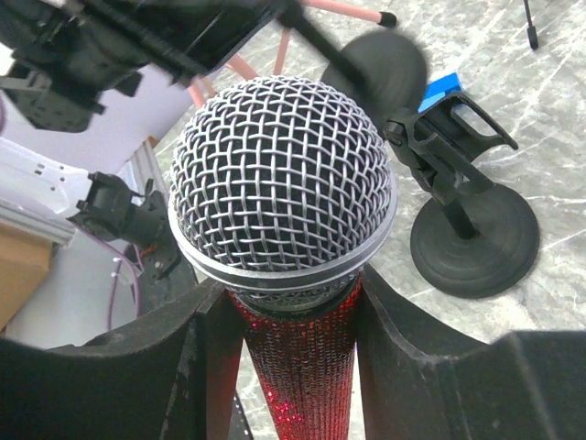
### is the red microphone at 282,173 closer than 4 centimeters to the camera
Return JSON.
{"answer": false}

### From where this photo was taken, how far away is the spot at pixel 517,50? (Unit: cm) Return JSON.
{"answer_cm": 42.3}

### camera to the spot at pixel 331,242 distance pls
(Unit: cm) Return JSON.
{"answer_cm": 8.1}

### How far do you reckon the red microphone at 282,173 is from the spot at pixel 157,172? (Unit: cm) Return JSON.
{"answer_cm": 79.4}

